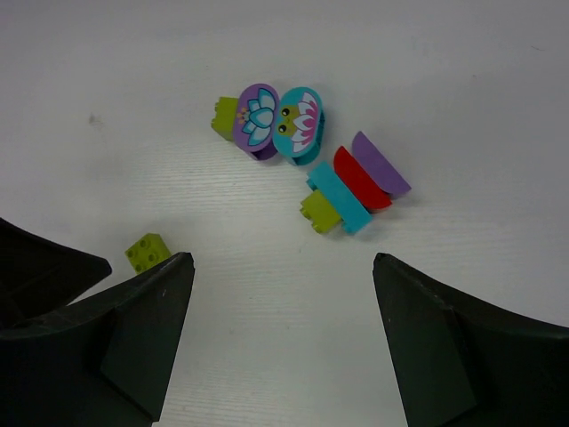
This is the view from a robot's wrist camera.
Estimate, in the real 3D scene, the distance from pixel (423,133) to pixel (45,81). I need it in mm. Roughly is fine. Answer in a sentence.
The Euclidean distance from pixel (423,133) to pixel (45,81) measures 422 mm.
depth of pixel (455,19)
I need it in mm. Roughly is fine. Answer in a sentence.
The camera is separated from pixel (455,19) by 309 mm.
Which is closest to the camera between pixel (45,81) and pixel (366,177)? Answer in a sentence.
Comparing pixel (45,81) and pixel (366,177), the smaller distance from the camera belongs to pixel (366,177).
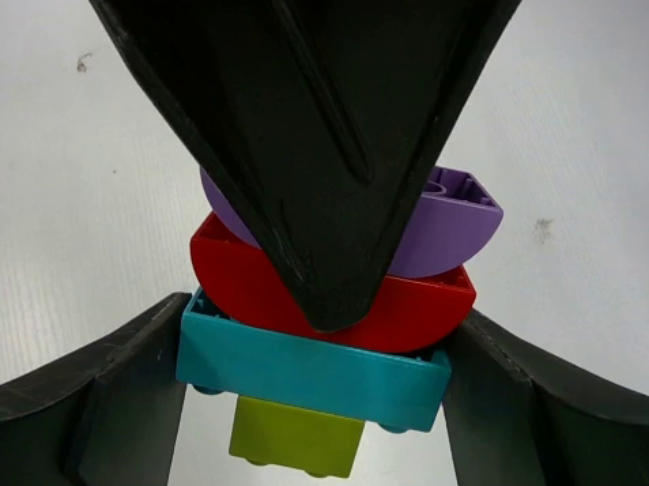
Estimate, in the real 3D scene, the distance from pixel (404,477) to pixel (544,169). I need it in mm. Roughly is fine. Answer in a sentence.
The Euclidean distance from pixel (404,477) to pixel (544,169) measures 243 mm.
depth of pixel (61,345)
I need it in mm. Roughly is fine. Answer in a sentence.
The camera is separated from pixel (61,345) by 327 mm.
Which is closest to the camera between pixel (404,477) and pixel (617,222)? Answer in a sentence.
Comparing pixel (404,477) and pixel (617,222), the smaller distance from the camera belongs to pixel (404,477).
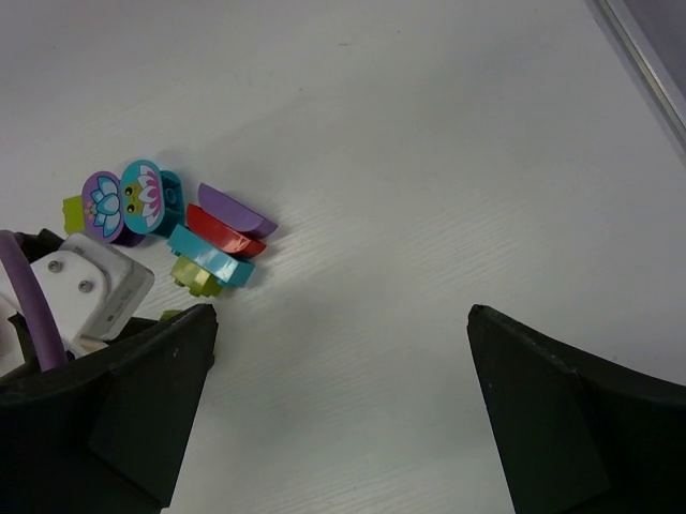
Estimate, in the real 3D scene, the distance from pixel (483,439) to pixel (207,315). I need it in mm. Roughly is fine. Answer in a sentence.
The Euclidean distance from pixel (483,439) to pixel (207,315) measures 243 mm.
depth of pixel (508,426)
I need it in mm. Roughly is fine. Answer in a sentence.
The camera is separated from pixel (508,426) by 113 mm.
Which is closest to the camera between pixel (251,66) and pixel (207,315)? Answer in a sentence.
Comparing pixel (251,66) and pixel (207,315), the smaller distance from the camera belongs to pixel (207,315).
